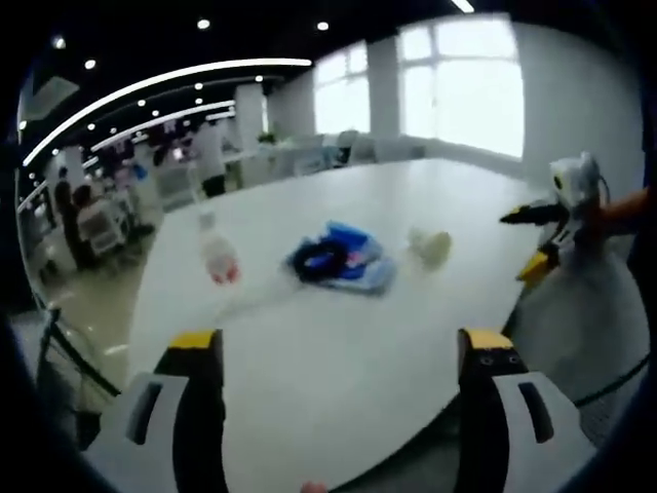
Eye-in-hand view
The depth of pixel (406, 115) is 2647 millimeters.
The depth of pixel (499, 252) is 458 millimeters.
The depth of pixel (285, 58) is 3510 millimeters.
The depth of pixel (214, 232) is 288 millimeters.
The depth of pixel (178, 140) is 2177 millimeters.
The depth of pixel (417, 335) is 286 millimeters.
